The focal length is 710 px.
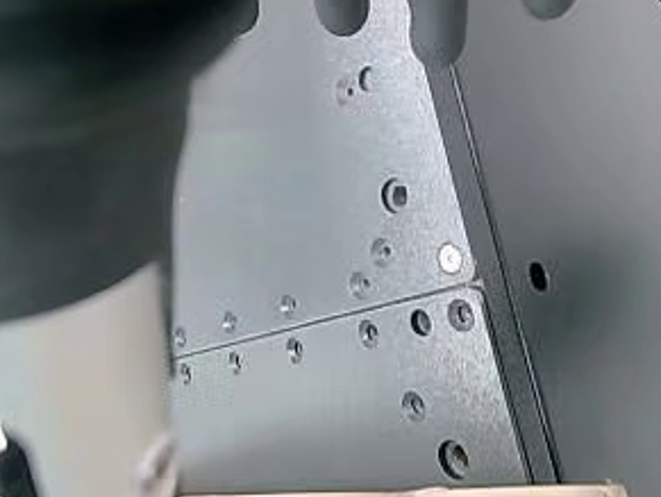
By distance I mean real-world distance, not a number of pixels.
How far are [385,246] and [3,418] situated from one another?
250 mm

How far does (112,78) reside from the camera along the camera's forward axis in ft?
0.175

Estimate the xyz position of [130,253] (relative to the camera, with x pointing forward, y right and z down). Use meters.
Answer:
(0.064, -0.018, 0.000)

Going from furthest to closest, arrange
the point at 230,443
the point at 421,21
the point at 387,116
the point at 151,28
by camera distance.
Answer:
the point at 230,443 → the point at 387,116 → the point at 421,21 → the point at 151,28

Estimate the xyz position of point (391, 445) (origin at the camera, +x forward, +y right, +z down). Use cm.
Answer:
(31.2, 2.6, 8.3)

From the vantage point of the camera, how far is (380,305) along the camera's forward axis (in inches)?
12.32

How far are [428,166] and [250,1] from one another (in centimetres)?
23.3

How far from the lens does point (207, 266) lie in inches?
16.25

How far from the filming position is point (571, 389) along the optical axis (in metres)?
0.300

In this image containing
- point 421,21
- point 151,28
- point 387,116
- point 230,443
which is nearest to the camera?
point 151,28

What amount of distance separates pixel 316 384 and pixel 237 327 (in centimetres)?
6.7

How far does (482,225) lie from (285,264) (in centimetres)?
11.2

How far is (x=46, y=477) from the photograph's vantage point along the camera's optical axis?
72mm

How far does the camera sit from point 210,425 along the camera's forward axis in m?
0.412

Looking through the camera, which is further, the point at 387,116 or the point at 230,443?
the point at 230,443

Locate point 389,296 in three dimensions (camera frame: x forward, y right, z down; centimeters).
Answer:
(30.8, 2.5, 2.0)

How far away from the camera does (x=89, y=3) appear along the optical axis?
1.97 inches

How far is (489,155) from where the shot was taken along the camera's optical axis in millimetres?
303

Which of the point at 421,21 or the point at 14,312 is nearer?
the point at 14,312

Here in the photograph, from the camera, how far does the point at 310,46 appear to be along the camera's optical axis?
1.121 feet

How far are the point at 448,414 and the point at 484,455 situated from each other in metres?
0.020

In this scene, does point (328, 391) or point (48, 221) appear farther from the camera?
point (328, 391)

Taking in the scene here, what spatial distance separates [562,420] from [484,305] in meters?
0.058
